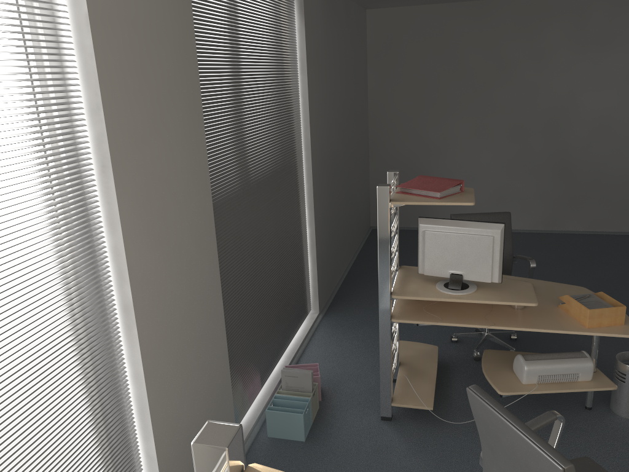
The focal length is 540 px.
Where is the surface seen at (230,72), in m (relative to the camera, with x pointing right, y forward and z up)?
(-0.49, 3.18, 0.95)

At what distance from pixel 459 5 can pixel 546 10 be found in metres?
1.05

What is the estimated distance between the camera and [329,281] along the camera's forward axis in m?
5.52

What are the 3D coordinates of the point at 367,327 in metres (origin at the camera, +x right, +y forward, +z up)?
(0.48, 4.89, -0.82)

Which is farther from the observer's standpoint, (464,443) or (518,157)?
(518,157)

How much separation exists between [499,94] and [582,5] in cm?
136

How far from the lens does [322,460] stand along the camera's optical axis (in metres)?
3.24

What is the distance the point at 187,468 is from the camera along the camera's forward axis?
8.70 feet

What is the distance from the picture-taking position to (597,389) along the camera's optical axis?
10.9 feet

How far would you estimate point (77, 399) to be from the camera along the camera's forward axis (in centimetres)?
195

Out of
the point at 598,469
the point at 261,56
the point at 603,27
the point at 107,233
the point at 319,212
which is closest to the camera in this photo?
the point at 107,233

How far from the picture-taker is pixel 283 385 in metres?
3.67

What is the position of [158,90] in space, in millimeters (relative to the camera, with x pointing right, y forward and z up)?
(-662, 2315, 620)

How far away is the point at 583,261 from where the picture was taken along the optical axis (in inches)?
246

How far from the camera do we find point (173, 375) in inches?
98.4

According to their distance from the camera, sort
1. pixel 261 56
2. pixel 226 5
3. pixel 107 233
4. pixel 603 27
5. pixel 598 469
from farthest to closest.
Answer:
pixel 603 27
pixel 261 56
pixel 226 5
pixel 598 469
pixel 107 233

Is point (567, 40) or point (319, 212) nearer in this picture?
point (319, 212)

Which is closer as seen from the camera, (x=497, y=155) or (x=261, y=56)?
(x=261, y=56)

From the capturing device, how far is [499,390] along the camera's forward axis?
11.0 feet

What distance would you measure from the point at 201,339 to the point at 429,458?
5.05 feet

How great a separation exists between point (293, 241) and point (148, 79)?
2436 millimetres

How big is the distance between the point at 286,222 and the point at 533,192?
437cm

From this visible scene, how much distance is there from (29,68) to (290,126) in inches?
104
